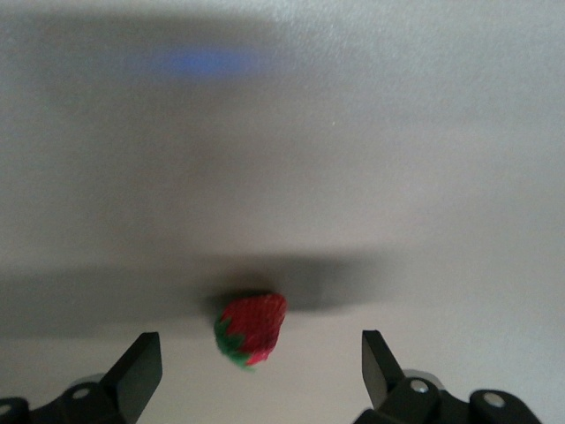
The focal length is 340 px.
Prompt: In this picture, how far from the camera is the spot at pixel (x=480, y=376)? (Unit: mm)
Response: 211 mm

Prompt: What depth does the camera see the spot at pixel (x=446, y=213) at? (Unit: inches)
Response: 6 in

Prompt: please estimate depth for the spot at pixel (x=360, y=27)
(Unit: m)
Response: 0.11 m

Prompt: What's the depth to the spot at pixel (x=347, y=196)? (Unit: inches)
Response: 6 in

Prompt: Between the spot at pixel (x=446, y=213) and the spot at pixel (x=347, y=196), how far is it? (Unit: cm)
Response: 5 cm

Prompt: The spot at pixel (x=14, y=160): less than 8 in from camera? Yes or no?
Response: yes

